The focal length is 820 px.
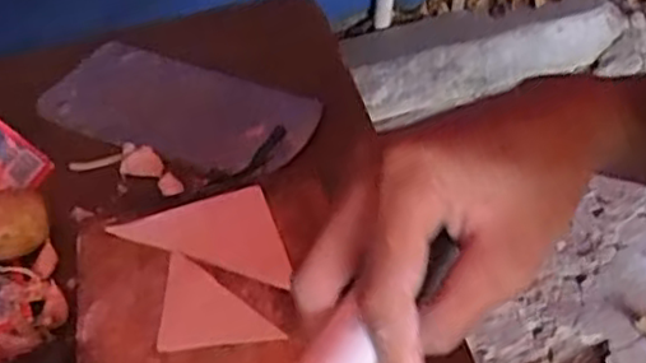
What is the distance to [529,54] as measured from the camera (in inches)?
72.52

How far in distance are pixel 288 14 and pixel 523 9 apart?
3.933ft

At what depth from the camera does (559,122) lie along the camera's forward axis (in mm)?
297

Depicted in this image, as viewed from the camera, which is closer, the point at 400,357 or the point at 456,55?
the point at 400,357

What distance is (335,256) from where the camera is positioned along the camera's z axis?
288 mm

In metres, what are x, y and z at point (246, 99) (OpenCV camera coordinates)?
(-0.061, -0.065, 0.660)

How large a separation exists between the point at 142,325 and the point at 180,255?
57mm

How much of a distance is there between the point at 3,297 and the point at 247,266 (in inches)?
6.26

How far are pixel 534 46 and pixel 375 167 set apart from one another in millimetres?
1652

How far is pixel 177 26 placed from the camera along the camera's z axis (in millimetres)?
761

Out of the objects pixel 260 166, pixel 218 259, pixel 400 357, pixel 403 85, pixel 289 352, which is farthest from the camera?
pixel 403 85

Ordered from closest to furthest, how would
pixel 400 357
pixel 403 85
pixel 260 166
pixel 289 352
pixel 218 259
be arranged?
pixel 400 357
pixel 289 352
pixel 218 259
pixel 260 166
pixel 403 85

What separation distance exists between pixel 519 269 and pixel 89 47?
0.58 meters

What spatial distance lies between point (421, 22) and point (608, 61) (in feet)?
1.46

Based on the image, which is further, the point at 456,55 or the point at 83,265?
the point at 456,55

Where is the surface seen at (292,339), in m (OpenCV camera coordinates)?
(-0.017, 0.089, 0.464)

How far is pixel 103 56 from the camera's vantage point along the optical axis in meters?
0.73

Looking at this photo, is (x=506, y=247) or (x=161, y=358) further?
(x=161, y=358)

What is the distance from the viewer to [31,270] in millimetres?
530

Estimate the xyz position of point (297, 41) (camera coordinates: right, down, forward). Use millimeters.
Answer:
(-24, -131, 772)

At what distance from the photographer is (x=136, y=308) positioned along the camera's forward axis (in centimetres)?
49.6

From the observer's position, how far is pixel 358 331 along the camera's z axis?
27.6 centimetres

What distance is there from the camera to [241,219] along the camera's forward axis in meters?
0.54
